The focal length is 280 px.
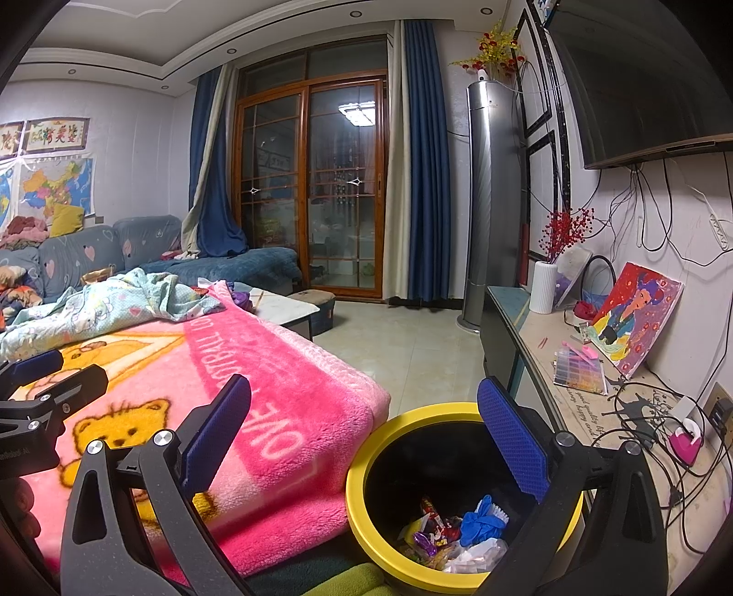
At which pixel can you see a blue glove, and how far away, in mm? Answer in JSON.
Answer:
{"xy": [481, 526], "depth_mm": 286}

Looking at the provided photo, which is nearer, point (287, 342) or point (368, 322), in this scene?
point (287, 342)

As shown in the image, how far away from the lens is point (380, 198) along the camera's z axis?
2.36 m

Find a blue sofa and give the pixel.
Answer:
(91, 256)

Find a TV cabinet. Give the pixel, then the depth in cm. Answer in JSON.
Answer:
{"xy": [572, 395], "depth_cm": 45.9}

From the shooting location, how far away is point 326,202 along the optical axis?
101.90 inches

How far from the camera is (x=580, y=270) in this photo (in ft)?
2.99

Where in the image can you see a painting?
(636, 317)

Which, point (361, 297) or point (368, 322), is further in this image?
point (361, 297)

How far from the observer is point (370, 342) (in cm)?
176.1

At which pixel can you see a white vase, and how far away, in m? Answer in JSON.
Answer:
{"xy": [543, 287], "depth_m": 0.924}

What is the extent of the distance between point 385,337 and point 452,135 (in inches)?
65.69

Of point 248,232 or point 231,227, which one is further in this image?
point 248,232

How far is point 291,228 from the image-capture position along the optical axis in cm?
269.6

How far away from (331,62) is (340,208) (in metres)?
1.60

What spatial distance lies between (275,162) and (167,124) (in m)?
1.88

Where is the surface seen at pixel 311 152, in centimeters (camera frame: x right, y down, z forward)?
(-52.0, -145.9, 246.6)

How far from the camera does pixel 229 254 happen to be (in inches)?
89.53

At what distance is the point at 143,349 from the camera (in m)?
0.40

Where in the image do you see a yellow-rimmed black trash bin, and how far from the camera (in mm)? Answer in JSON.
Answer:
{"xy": [366, 462], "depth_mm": 282}

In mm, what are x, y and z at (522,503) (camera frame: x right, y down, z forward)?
(228, 293, 279)

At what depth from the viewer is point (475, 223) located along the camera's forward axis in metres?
1.75

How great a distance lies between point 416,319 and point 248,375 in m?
1.84
